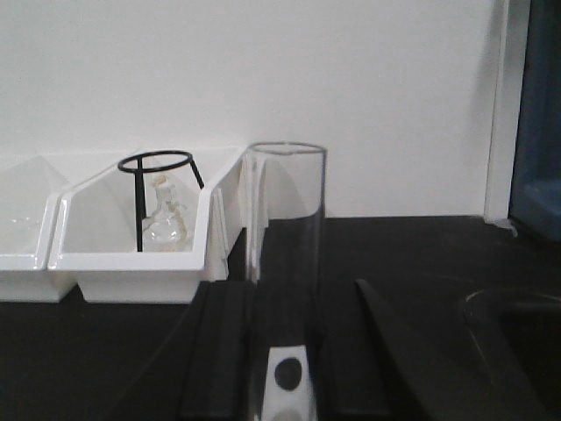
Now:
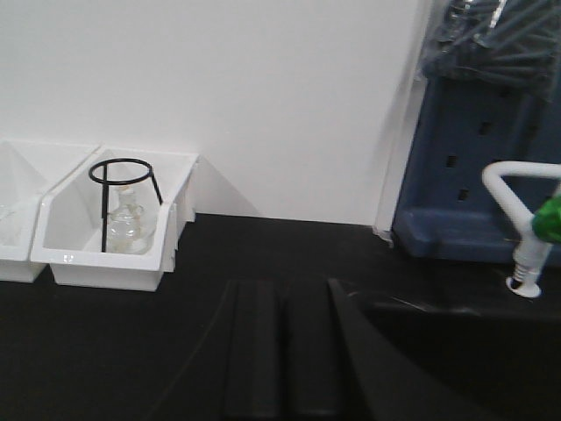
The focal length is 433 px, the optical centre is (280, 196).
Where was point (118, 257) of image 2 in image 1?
[153, 257]
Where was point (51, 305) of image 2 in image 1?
[74, 327]
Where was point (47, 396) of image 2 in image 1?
out of view
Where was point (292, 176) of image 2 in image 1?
[366, 160]
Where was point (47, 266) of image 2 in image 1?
[75, 281]
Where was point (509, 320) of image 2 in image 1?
out of view
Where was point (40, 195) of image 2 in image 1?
[61, 192]
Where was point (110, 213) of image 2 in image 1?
[149, 216]
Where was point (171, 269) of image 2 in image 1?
[223, 276]
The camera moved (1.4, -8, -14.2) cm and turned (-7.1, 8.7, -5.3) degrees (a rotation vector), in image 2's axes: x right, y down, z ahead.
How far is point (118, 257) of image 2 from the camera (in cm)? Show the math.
Match in image 1: (153, 257)
Lens distortion: small
Without the rotation = (153, 257) rotated by (7.1, -8.7, 5.3) degrees = (76, 189)
Disparity in y = 189 - 257 = -68 px
Pixels from centre = 189 - 196 = -7 px
Depth = (focal length · move down - pixels from centre · move ahead) / disparity = (433 · (-8) - (-7) · (-14.2)) / (-68) = (-3464 - 99.4) / (-68) = -3563.4 / (-68) = 52.4 cm
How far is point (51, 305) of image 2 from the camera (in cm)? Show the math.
Match in image 1: (74, 327)
Lens distortion: small
Without the rotation = (74, 327) rotated by (7.1, -8.7, 5.3) degrees = (-16, 256)
Disparity in x = -16 - 51 = -67 px
Pixels from centre = -16 - 280 = -296 px
Depth = (focal length · move right - pixels from centre · move ahead) / disparity = (433 · 1.4 - (-296) · (-14.2)) / (-67) = (606.2 - 4203.2) / (-67) = -3597 / (-67) = 53.7 cm
